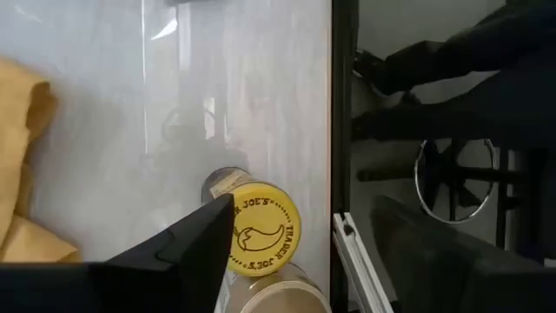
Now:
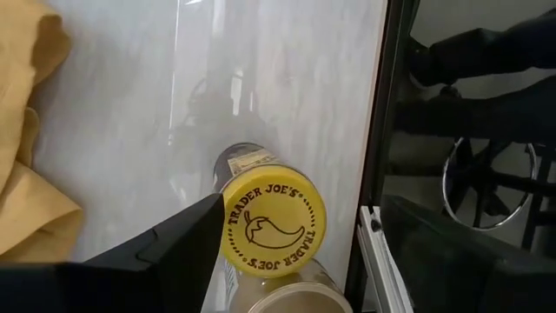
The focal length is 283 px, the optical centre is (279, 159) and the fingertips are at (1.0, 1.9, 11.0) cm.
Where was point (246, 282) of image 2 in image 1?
[238, 285]
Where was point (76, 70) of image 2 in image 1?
[63, 125]
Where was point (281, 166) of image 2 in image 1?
[259, 183]
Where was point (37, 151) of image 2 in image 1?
[32, 203]
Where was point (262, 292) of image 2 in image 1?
[253, 292]
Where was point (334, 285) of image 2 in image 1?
[312, 282]
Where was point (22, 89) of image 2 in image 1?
[18, 148]
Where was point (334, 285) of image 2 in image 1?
[311, 282]
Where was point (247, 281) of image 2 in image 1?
[239, 284]
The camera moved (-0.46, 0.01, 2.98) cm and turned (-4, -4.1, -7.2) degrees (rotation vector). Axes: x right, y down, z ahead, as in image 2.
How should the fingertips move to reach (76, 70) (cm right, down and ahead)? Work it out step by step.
In image 1: (63, 125)
Lens distortion: small
With the camera's turn undone = (63, 125) rotated by (4, 4.1, 7.2) degrees = (98, 82)
Parallax in x = 98 − 76 = 22 px
Pixels from centre = 98 − 279 = -181 px
Depth = (focal length × move right − pixels from centre × move ahead) ÷ parallax = (283 × (-0.46) − (-181) × 2.98) ÷ 22 = (-130.18 − (-539.38)) ÷ 22 = 409.2 ÷ 22 = 18.6 cm
Right of the camera ≈ -13.6 cm
Down from the camera ≈ -5.9 cm
Offset = (right, down, depth) − fingertips = (-13.6, -5.9, 18.6) − (1.0, 1.9, 11.0) = (-14.6, -7.8, 7.6) cm
Between the fingers? no
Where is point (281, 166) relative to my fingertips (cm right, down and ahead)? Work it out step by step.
In image 1: (259, 183)
Lens distortion: small
With the camera's turn undone = (259, 183) rotated by (4, 4.1, 7.2) degrees = (278, 162)
Parallax in y = 162 − 166 = -4 px, too small to triangulate
Depth ≈ 11.7 cm
Right of the camera = (x − centre x) × depth ÷ focal length = (281 − 279) × 11.7 ÷ 283 = 0.1 cm
Down from the camera = (y − centre y) × depth ÷ focal length = (166 − 159) × 11.7 ÷ 283 = 0.3 cm
Offset = (right, down, depth) − fingertips = (0.1, 0.3, 11.7) − (1.0, 1.9, 11.0) = (-0.9, -1.6, 0.7) cm
Between the fingers? maybe
